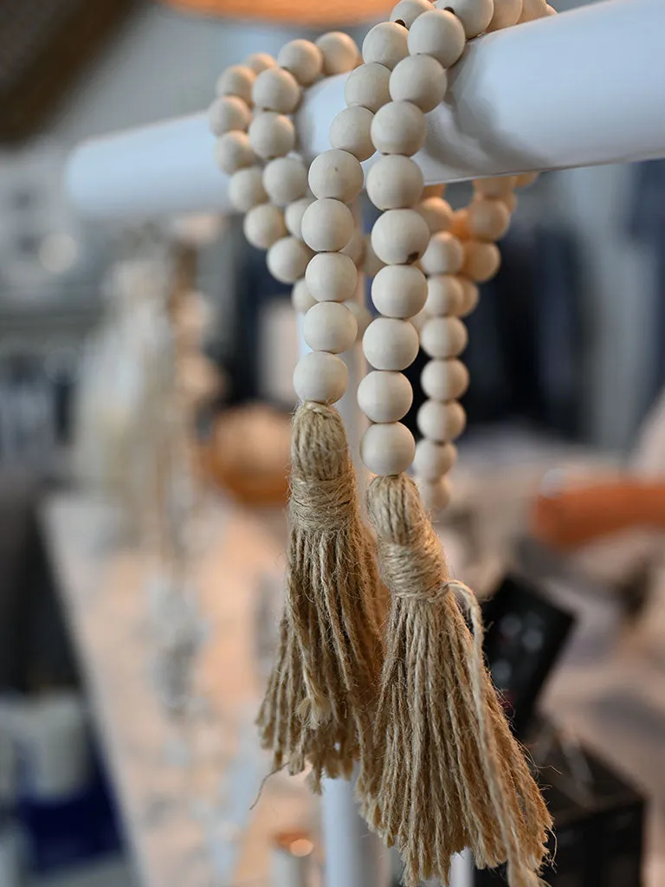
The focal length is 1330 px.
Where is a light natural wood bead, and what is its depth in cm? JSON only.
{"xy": [418, 81], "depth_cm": 36.3}
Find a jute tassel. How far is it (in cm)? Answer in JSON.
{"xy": [324, 614], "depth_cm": 39.1}
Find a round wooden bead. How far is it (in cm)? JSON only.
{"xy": [437, 36], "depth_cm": 36.5}
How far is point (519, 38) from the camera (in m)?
0.35
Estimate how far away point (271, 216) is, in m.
0.43
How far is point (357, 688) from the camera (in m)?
0.40
